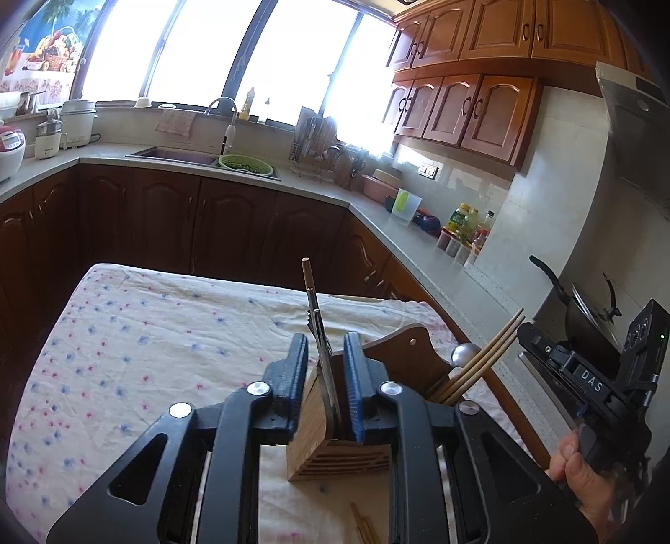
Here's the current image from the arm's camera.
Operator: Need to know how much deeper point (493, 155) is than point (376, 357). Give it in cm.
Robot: That's about 54.8 centimeters.
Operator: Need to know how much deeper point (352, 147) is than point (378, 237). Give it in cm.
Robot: That's about 55.2 centimeters.
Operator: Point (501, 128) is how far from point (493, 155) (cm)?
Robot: Close to 13.1 centimeters.
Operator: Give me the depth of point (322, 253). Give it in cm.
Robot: It's 135.3 centimeters away.
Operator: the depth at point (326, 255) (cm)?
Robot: I'd estimate 136.6 centimeters.
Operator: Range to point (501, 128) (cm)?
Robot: Roughly 70.2 centimeters from the viewpoint.
